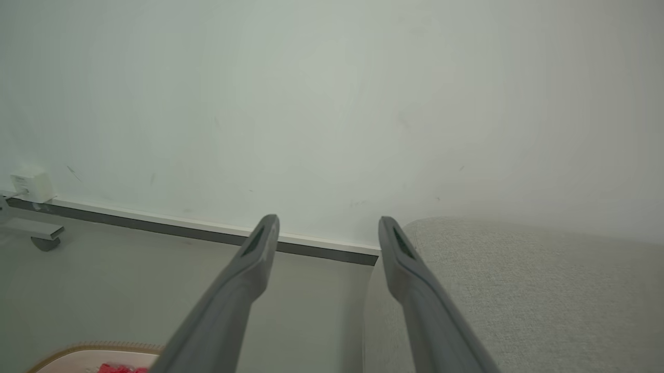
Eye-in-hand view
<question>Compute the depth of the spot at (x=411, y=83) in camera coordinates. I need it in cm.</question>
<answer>Roughly 51 centimetres.</answer>
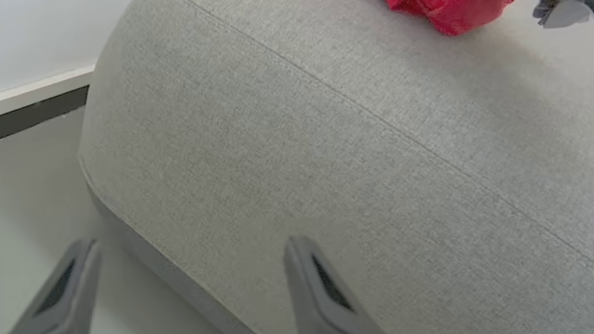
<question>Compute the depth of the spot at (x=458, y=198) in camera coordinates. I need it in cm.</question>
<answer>Roughly 33 centimetres.</answer>
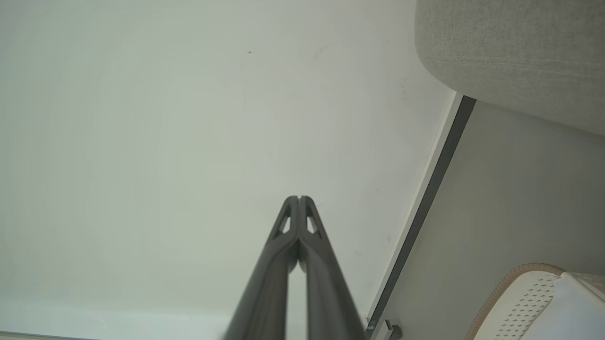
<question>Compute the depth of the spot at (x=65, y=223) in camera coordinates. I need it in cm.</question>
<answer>Roughly 72 centimetres.</answer>
